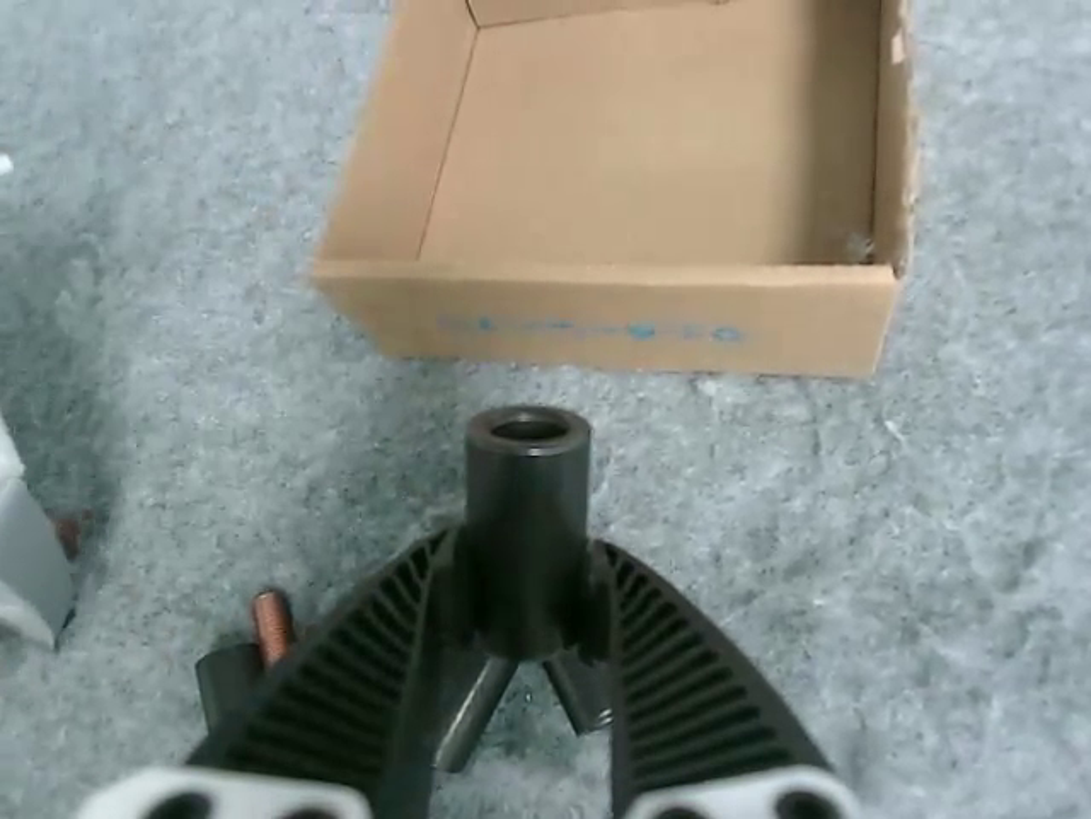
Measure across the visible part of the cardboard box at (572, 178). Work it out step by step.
Actual size: about 15.3 cm
Edge pixels: (345, 171), (912, 190)
Size in the image = sqrt((912 - 345)^2 + (190 - 171)^2) = 567 px
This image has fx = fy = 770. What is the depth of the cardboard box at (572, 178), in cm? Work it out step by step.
Depth = focal length * actual size / size in the image = 770 * 15.3 / 567 = 20.8 cm
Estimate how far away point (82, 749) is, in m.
0.232
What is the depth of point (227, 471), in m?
0.256
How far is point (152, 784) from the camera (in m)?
0.070
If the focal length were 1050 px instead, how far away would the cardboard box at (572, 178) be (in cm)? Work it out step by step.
Depth = focal length * actual size / size in the image = 1050 * 15.3 / 567 = 28.3 cm
